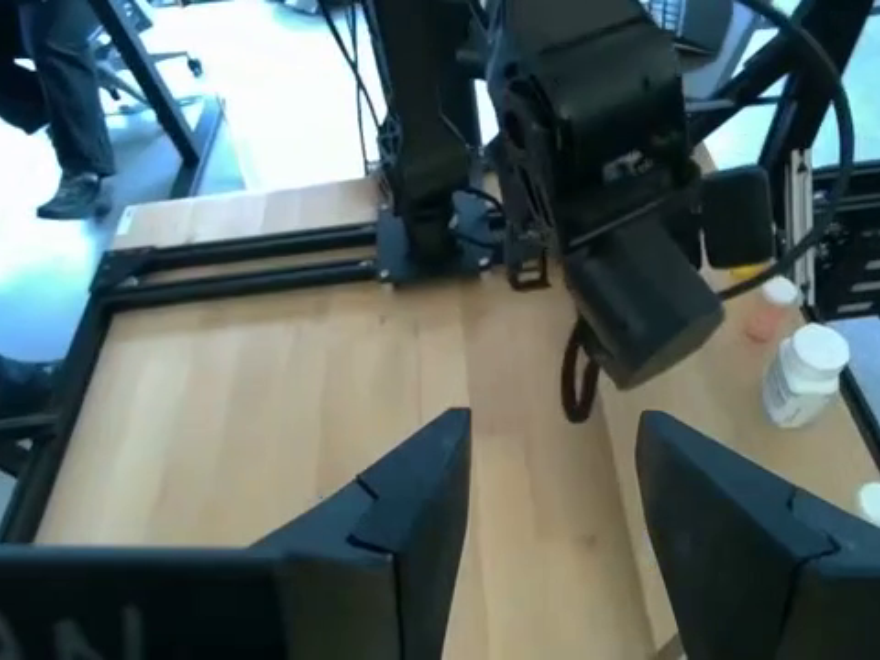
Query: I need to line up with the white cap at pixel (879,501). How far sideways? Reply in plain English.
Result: 232 millimetres to the right to line up with the white cap at pixel (879,501).
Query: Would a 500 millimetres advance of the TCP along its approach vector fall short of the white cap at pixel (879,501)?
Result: Nope
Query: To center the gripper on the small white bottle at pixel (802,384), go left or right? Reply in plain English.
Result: Right, as far as I can tell.
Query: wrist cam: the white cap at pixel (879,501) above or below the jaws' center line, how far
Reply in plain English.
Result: About 176 millimetres down.
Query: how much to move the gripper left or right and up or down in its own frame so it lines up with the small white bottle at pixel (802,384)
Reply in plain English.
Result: In gripper coordinates, pointing the fingers straight at the small white bottle at pixel (802,384) calls for a shift of 204 millimetres to the right and 125 millimetres down.
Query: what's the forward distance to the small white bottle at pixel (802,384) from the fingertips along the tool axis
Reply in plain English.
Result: Estimated 294 millimetres.
